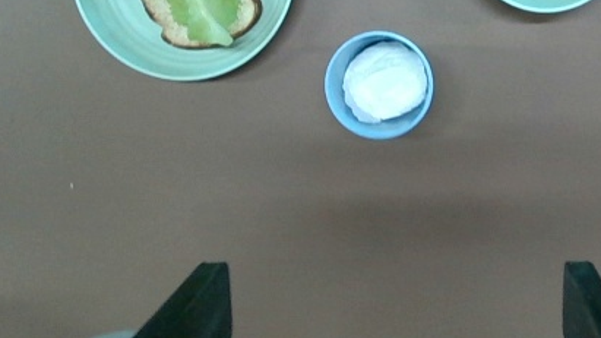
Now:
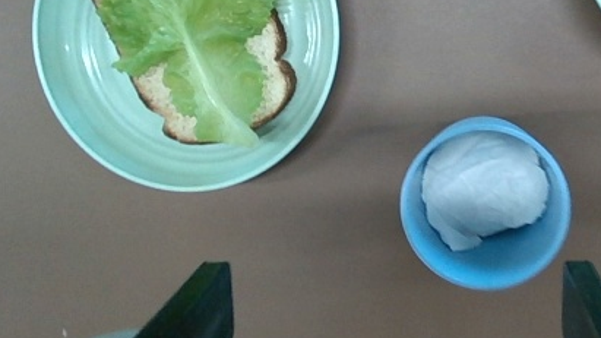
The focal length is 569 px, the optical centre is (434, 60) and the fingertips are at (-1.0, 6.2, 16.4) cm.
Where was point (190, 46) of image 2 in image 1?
out of view
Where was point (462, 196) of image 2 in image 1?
[371, 90]
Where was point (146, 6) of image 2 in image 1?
out of view
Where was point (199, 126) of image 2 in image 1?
[190, 30]
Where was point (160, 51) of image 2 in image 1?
out of view
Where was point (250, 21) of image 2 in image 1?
out of view
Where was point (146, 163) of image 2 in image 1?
[146, 59]
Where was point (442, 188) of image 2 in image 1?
[358, 83]
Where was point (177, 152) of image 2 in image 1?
[169, 54]
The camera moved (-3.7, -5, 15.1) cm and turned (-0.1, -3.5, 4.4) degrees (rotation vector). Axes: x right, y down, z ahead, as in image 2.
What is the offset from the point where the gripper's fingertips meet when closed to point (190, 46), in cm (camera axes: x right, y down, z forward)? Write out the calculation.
Match in image 1: out of view, so can't triangulate
Depth by eye ~ 33.4 cm
Right of the camera = (x - centre x) * depth / focal length = (190 - 434) * 33.4 / 569 = -14.3 cm
Down from the camera = (y - centre y) * depth / focal length = (46 - 60) * 33.4 / 569 = -0.8 cm
Offset = (right, down, depth) - fingertips = (-14.3, -0.8, 33.4) - (-1.0, 6.2, 16.4) = (-13.3, -7.0, 17.0) cm
Between the fingers? no
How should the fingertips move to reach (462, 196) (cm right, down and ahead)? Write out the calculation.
Match in image 1: (371, 90)
Lens distortion: small
Without the rotation = (371, 90) rotated by (0.1, 3.5, -4.4) degrees = (408, 92)
Disparity in y = 92 - 196 = -104 px
Pixels from centre = 92 - 60 = 32 px
Depth = (focal length * move down - pixels from centre * move ahead) / disparity = (569 * (-5) - 32 * 15.1) / (-104) = (-2845 - 483.2) / (-104) = -3328.2 / (-104) = 32.0 cm
Right of the camera = (x - centre x) * depth / focal length = (462 - 434) * 32.0 / 569 = 1.6 cm
Down from the camera = (y - centre y) * depth / focal length = (196 - 60) * 32.0 / 569 = 7.6 cm
Offset = (right, down, depth) - fingertips = (1.6, 7.6, 32.0) - (-1.0, 6.2, 16.4) = (2.6, 1.4, 15.6) cm
Between the fingers? no
